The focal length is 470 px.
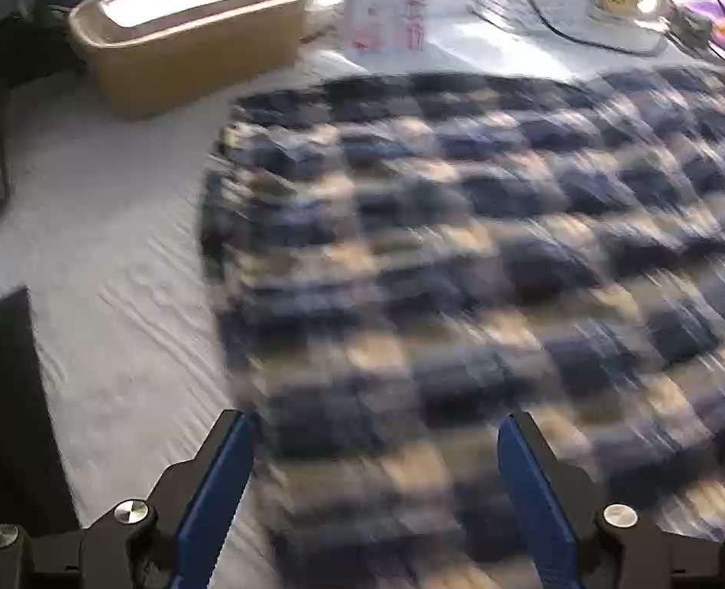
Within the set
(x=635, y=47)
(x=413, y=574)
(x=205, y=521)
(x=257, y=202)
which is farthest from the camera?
(x=635, y=47)

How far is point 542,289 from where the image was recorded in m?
0.169

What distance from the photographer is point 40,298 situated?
0.174 meters

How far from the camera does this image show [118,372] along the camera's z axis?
0.507 ft

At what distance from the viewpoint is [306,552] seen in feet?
0.372

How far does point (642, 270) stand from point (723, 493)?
9.8 cm

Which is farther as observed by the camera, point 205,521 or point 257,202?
point 257,202

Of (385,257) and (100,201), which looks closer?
(385,257)

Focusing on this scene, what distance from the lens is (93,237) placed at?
0.197 metres

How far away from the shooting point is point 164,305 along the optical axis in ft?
0.569

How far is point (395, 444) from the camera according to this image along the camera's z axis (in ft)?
0.445

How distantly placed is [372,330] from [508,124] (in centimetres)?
14.4

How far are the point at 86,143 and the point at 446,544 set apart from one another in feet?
0.948

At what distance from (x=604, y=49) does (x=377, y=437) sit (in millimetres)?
403

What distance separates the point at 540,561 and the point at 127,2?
13.87 inches

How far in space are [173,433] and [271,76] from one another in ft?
0.814

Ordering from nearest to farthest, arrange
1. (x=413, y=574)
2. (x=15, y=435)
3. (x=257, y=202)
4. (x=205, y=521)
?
1. (x=205, y=521)
2. (x=413, y=574)
3. (x=15, y=435)
4. (x=257, y=202)

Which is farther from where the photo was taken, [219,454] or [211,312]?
[211,312]

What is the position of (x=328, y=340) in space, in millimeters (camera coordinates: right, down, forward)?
(-12, 16, 159)

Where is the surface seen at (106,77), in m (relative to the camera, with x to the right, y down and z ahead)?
(-0.153, -0.130, 0.230)

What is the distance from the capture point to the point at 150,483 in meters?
0.129

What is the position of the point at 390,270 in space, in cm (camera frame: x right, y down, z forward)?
(1.0, -0.9, 17.6)

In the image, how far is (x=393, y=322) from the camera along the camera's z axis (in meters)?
0.163
